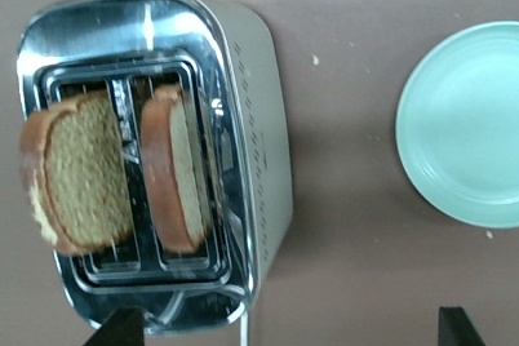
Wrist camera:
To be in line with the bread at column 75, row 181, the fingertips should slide 15.4 cm left.
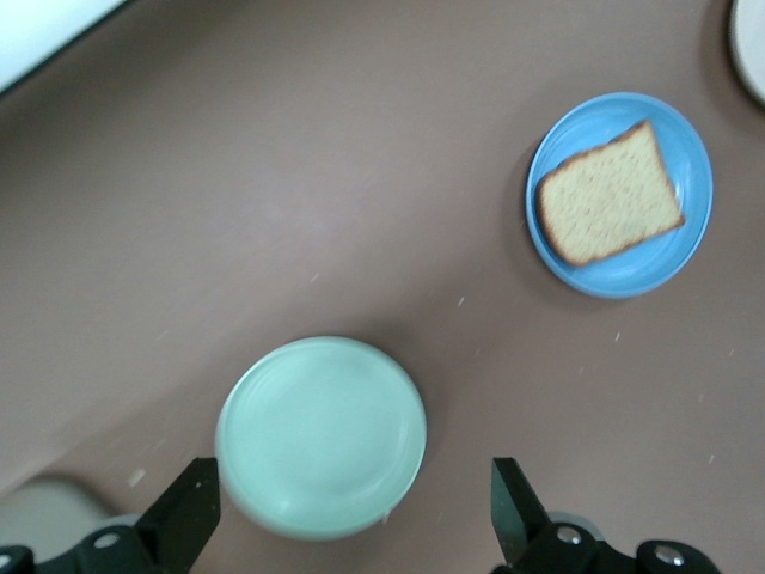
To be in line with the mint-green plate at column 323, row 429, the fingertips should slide 5.4 cm left.
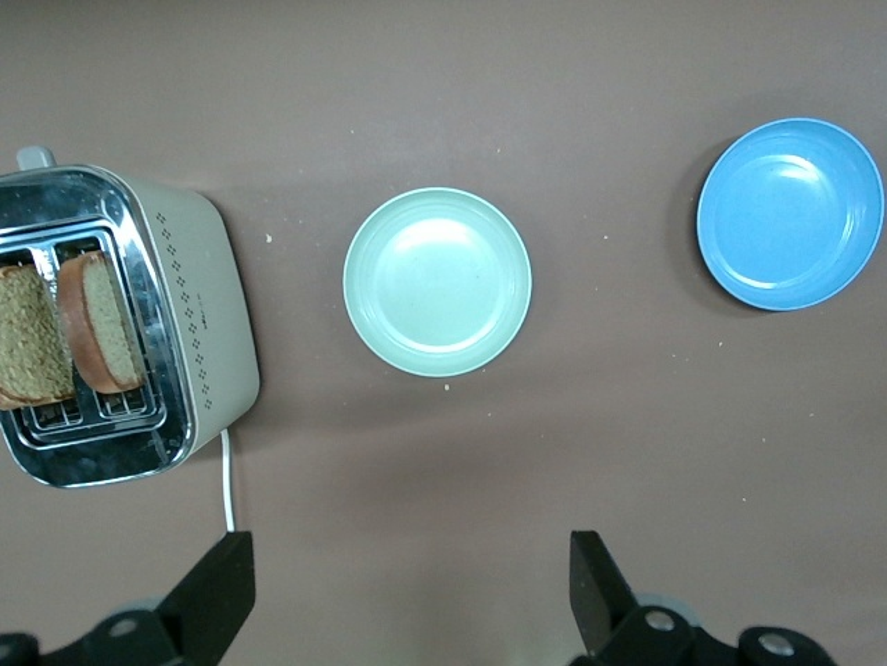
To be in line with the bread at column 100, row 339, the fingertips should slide 23.9 cm left.
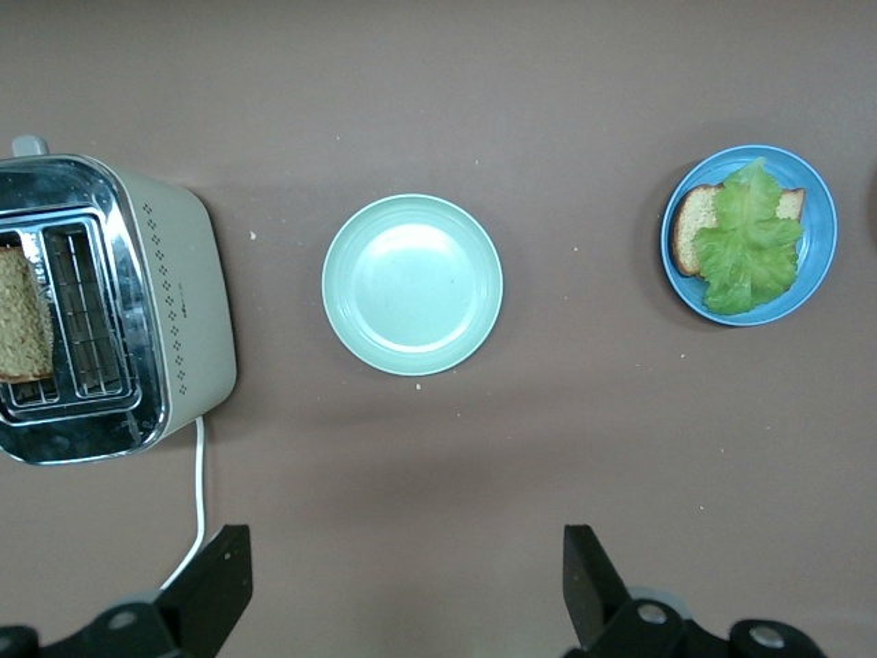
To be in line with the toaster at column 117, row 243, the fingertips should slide 25.0 cm left.
